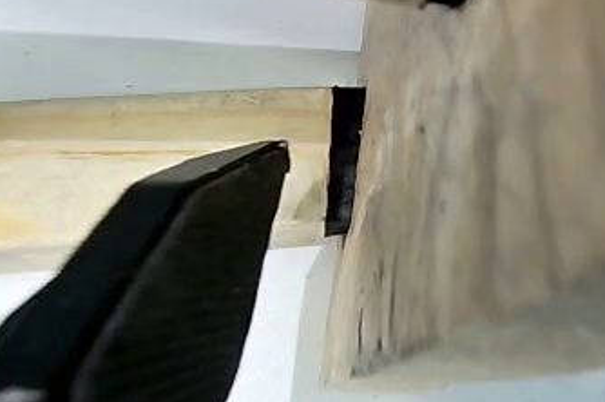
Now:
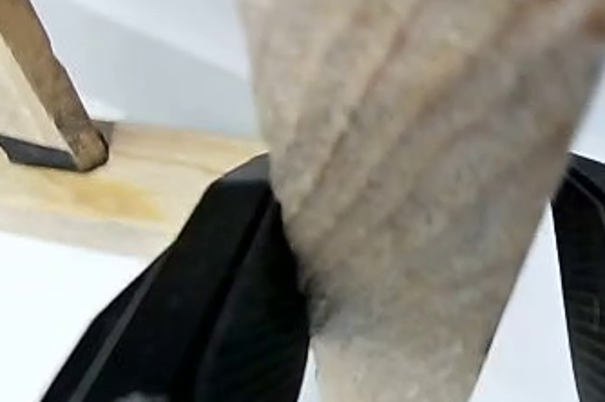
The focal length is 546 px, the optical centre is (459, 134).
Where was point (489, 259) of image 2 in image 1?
moved
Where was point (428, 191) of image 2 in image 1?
moved
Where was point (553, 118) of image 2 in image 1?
moved
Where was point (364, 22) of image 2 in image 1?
moved
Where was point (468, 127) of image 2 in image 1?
moved
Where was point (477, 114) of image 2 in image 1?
moved
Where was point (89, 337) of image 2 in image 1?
on the gripper
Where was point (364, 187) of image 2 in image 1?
moved
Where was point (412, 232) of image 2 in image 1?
moved
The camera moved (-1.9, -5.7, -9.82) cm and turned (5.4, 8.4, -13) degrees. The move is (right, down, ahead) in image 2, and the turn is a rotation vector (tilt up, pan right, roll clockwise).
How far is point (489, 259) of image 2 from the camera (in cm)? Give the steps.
Same point in image 1: it moved, so can't triangulate
Estimated depth ≈ 6.4 cm
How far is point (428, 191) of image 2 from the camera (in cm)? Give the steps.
Same point in image 1: it moved, so can't triangulate
Estimated depth ≈ 6.0 cm
